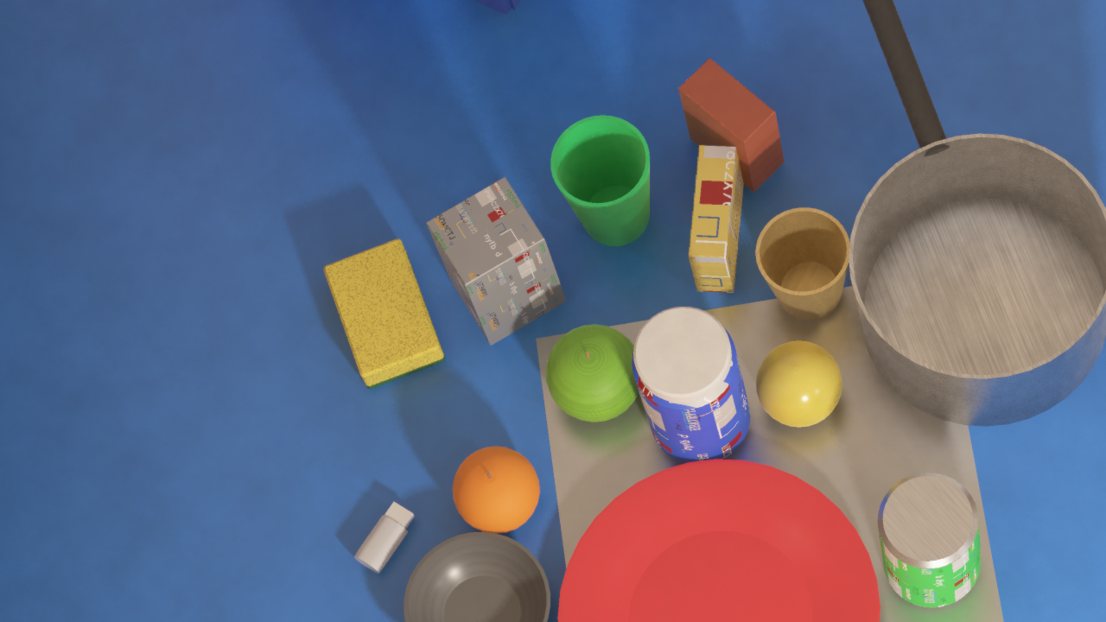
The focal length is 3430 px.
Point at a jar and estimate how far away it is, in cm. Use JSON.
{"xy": [691, 384], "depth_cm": 254.1}
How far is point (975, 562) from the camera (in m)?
2.57
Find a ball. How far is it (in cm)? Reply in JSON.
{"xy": [798, 383], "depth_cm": 262.5}
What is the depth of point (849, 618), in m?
2.60
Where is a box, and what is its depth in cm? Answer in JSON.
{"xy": [497, 260], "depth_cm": 262.4}
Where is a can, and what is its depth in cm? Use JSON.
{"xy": [930, 539], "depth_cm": 251.9}
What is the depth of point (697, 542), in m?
2.65
